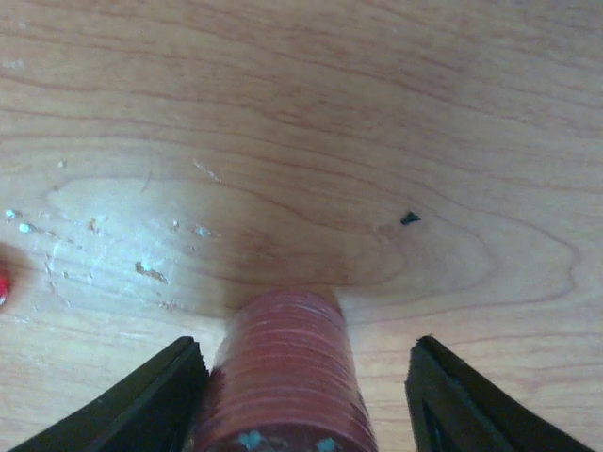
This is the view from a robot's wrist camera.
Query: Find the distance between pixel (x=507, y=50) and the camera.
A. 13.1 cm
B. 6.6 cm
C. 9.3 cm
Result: C
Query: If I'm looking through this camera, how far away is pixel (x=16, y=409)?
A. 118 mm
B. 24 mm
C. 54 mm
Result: A
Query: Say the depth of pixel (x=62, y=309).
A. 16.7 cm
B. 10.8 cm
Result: B
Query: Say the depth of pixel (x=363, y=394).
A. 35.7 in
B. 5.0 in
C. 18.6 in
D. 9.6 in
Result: B
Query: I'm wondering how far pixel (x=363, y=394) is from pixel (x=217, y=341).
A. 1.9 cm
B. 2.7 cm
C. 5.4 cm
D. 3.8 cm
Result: C
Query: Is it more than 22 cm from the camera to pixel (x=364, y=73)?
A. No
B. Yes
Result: A
